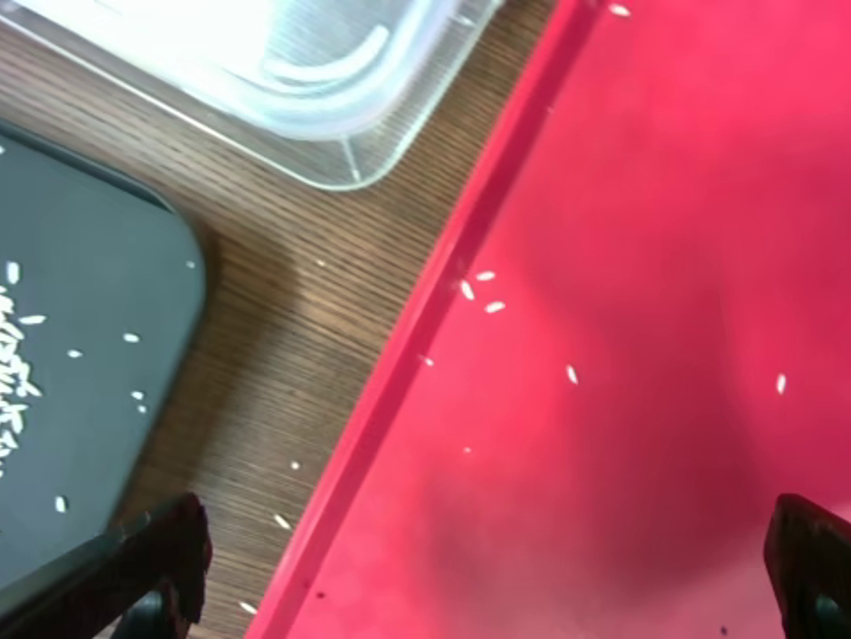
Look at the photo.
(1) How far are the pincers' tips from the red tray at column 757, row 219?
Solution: Straight-line range from the fingertips to the red tray at column 757, row 219: 16.7cm.
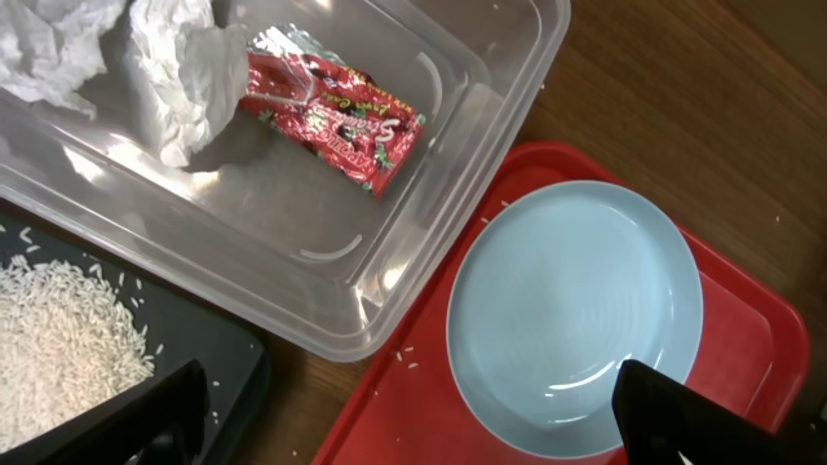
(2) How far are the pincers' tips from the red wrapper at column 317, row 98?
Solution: Straight-line range from the fingertips to the red wrapper at column 317, row 98: 18.4cm.
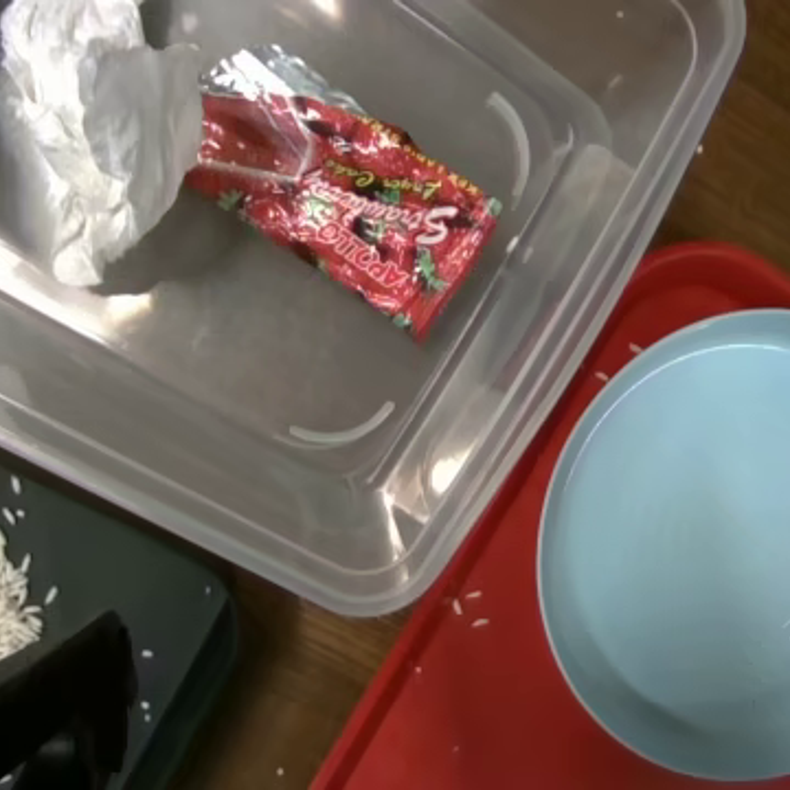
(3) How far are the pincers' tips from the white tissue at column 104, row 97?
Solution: Straight-line range from the fingertips to the white tissue at column 104, row 97: 20.5cm.
